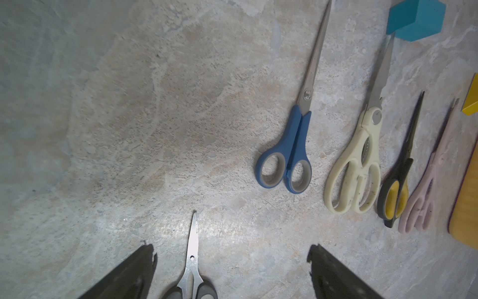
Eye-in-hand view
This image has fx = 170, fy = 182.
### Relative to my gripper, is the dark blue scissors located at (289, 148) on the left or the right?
Right.

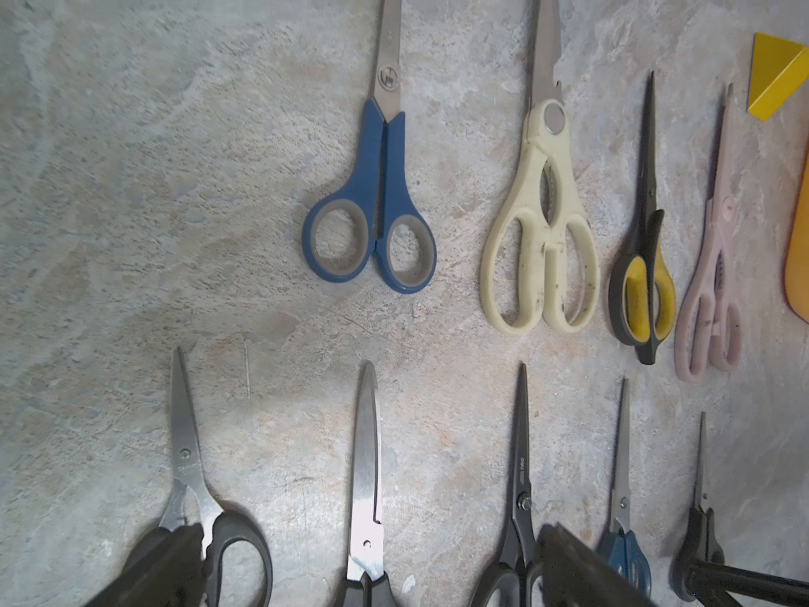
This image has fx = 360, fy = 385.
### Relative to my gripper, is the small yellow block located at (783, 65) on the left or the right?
Right.

